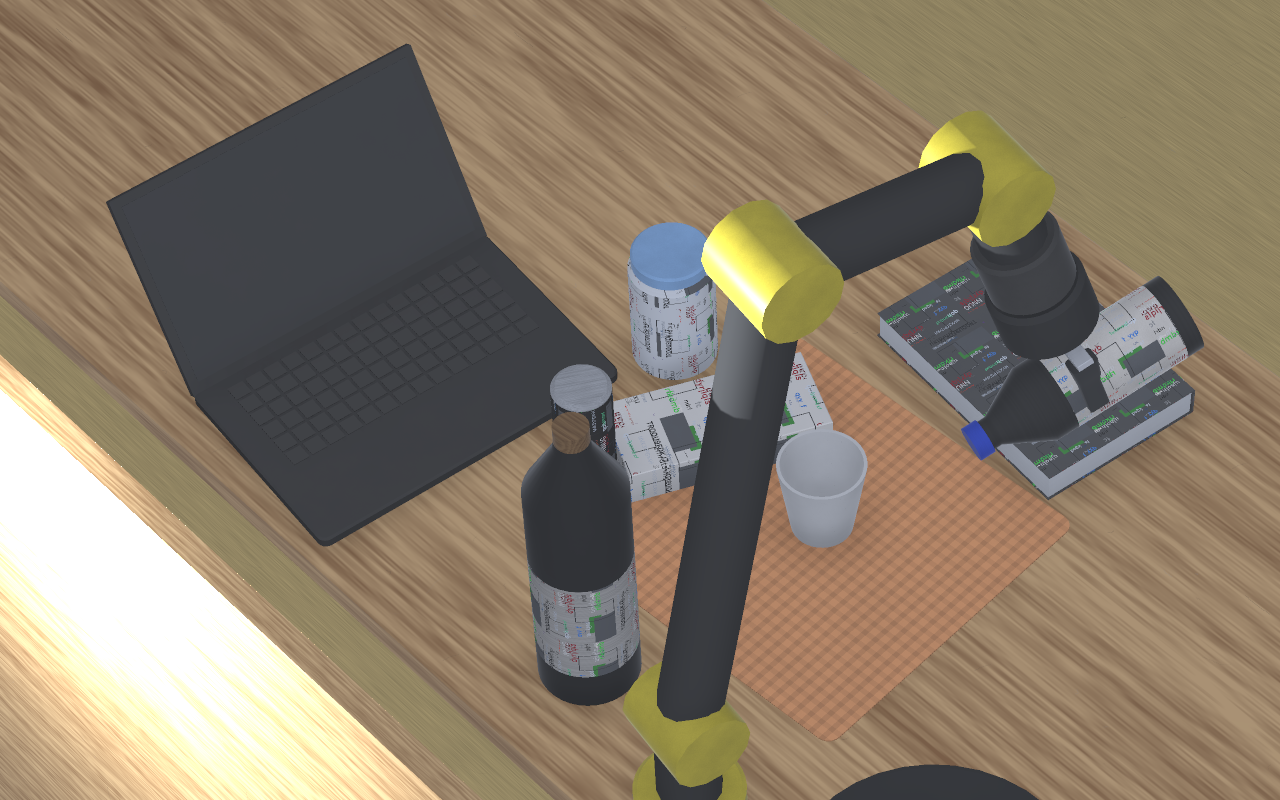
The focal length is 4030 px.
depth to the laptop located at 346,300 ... 3.7 m
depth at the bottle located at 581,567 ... 3.2 m
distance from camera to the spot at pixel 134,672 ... 3.1 m
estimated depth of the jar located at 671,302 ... 3.5 m
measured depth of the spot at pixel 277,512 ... 3.5 m
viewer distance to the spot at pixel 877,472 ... 3.5 m
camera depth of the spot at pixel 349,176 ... 3.6 m
